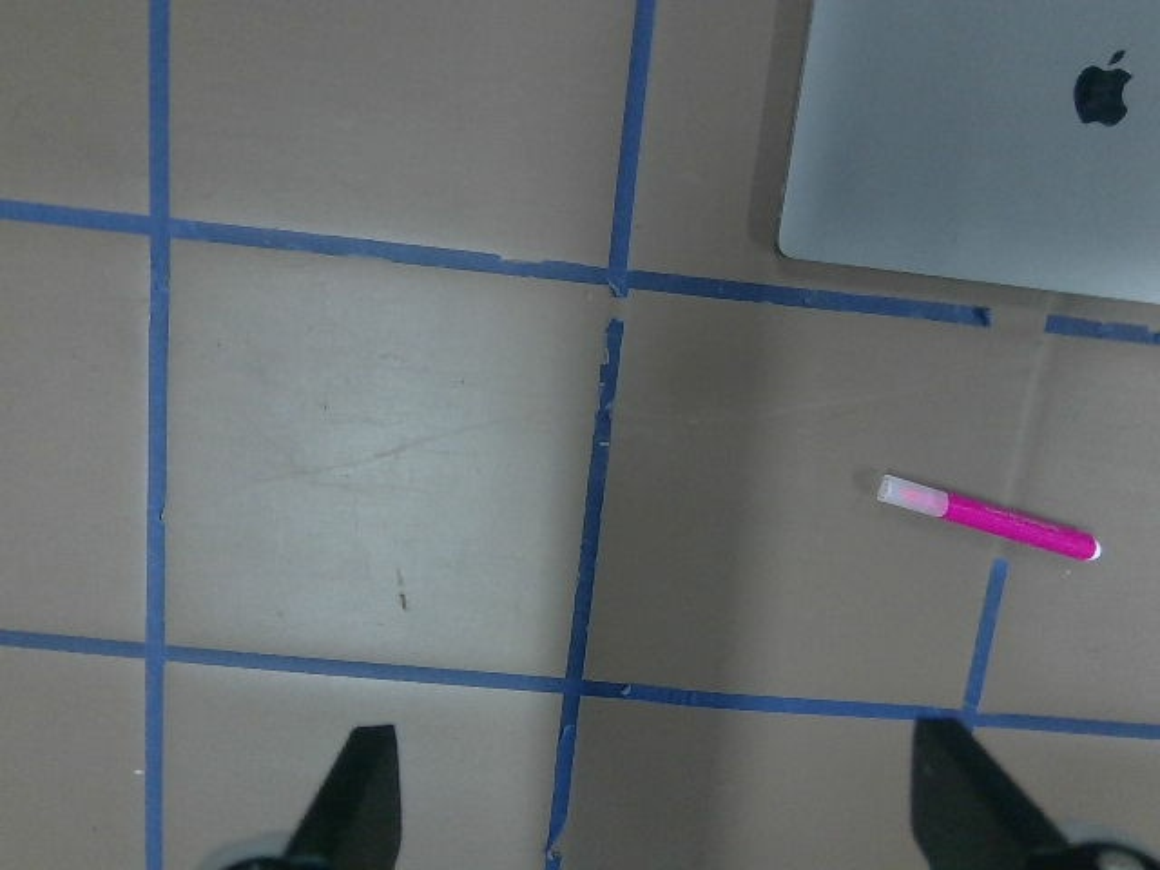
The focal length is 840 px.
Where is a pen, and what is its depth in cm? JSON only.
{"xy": [988, 519], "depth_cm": 47.6}
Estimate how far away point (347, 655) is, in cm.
49.1
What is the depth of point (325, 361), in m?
0.456
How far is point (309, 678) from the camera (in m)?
0.493
